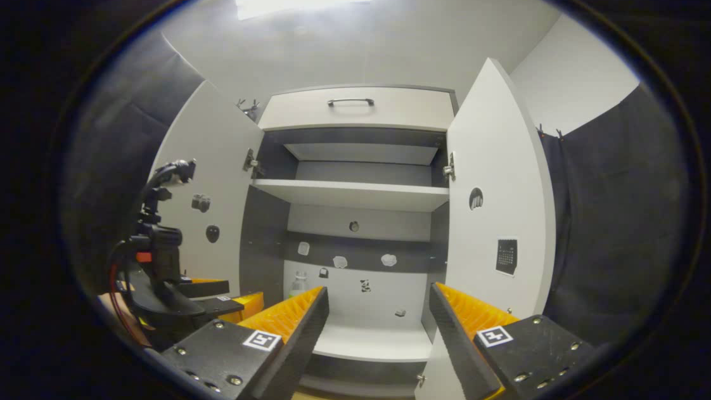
I need to know: is the spot at pixel [509, 217] nearer the camera than the spot at pixel [304, 310] is?
=> no
Find the distance between the spot at pixel [251, 109] and the spot at pixel [459, 284].
=> around 126.4 centimeters
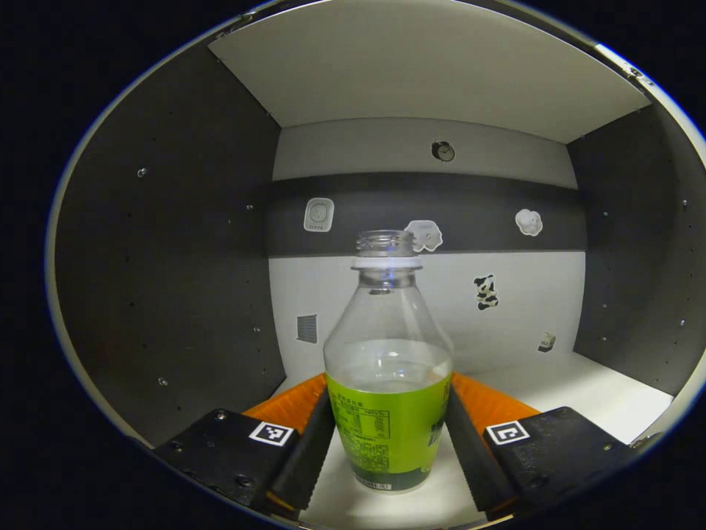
Find the distance between the spot at pixel [300, 379] and the spot at pixel [518, 375].
=> around 32.0 centimeters
